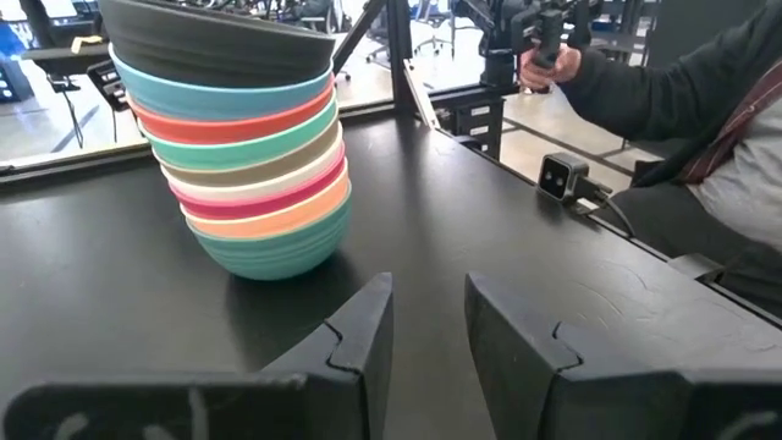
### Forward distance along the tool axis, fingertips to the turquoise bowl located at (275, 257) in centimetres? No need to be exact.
21

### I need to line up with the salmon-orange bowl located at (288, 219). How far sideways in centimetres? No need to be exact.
9 left

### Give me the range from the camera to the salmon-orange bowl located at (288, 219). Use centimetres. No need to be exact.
32

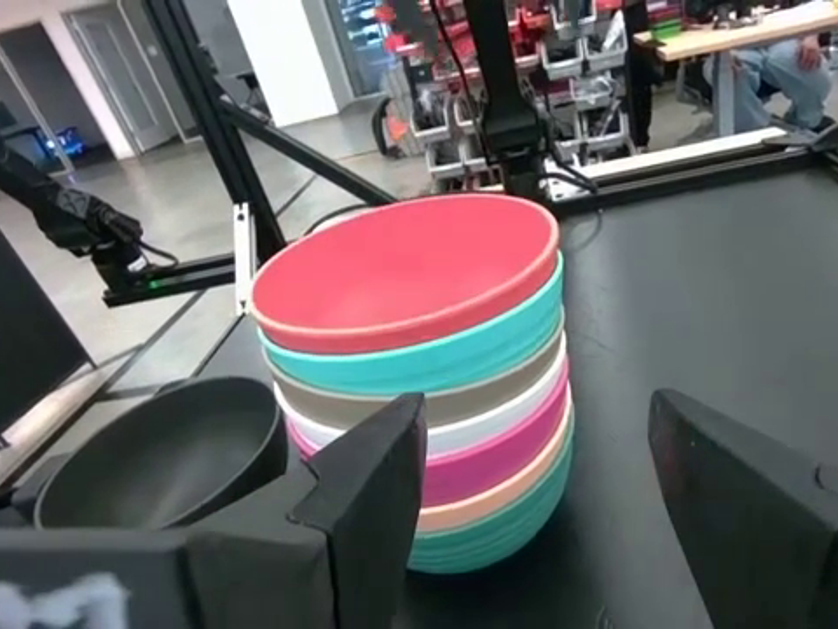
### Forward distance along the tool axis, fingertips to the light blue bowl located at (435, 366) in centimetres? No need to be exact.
10

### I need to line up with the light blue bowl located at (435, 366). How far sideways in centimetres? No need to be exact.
3 left

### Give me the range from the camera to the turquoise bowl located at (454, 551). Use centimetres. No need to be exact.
27

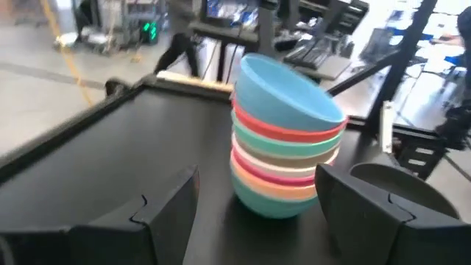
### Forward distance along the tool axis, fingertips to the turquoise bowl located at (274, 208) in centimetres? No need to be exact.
18

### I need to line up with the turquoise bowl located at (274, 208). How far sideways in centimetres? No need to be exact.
4 right

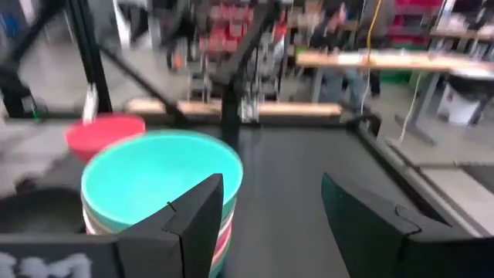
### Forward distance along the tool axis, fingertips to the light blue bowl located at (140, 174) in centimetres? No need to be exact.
16

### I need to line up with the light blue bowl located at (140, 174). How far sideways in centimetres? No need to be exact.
14 left

